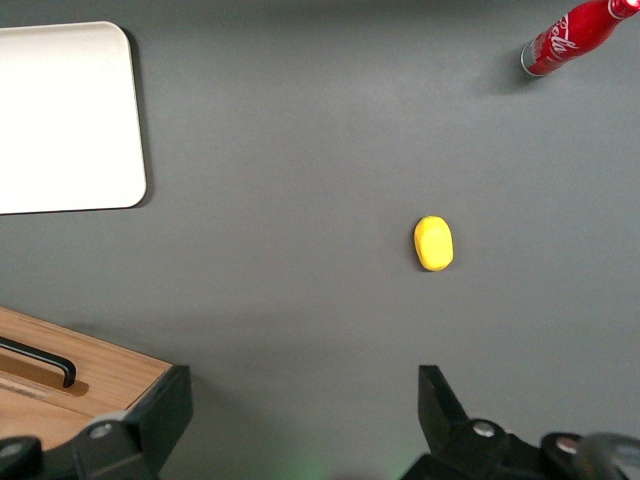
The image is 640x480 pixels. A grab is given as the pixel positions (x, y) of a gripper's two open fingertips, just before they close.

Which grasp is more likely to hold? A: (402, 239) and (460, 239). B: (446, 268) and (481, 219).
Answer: A

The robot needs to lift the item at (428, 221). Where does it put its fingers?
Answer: [[407, 243], [455, 241]]

